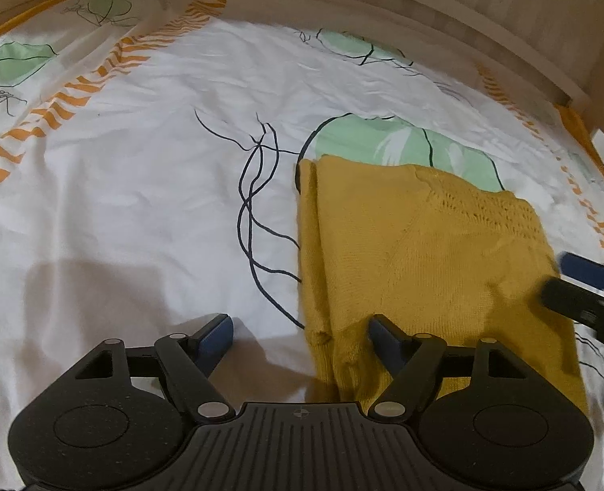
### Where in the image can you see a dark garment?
This image doesn't seem to have a dark garment in it.

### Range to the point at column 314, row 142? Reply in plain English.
Around 10.3 in.

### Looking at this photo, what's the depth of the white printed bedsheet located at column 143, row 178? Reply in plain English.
Maybe 7.3 in.

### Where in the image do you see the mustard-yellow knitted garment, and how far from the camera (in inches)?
column 424, row 258, 7.7 in

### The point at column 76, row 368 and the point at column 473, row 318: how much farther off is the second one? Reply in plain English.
My estimate is 3.6 in.

